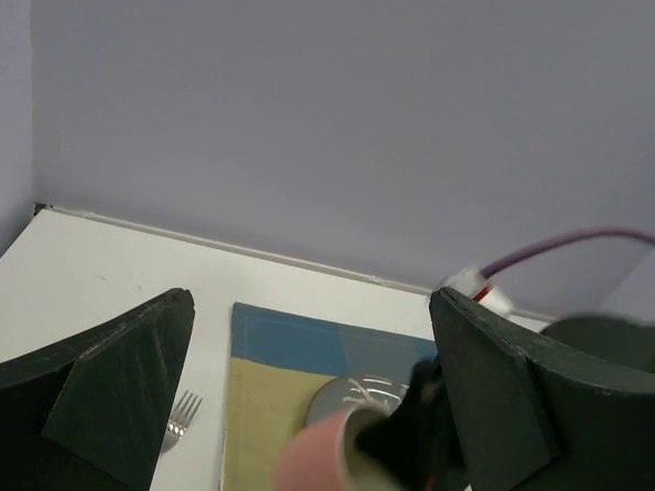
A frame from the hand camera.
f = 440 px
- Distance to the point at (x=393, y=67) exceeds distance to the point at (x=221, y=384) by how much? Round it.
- 11 centimetres
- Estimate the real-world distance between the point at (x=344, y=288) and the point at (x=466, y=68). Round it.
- 42 centimetres
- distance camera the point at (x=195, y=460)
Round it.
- 46 centimetres
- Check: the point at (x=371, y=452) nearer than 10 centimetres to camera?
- No
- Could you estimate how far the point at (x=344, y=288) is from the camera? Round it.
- 80 centimetres
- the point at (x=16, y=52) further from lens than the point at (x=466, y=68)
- No
